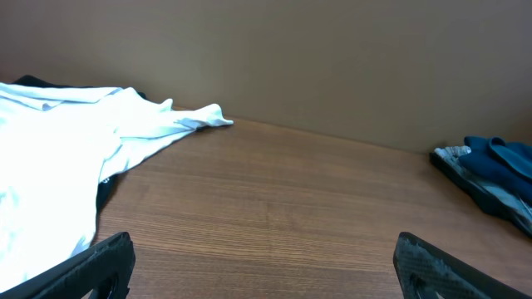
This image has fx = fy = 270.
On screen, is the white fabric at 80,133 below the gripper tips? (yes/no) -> No.
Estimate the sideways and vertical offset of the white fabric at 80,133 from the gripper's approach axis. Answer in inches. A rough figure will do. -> Move 11in left and 3in down.
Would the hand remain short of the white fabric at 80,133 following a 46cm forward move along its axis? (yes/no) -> no
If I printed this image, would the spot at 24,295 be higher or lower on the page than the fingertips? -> The spot at 24,295 is lower in the image.
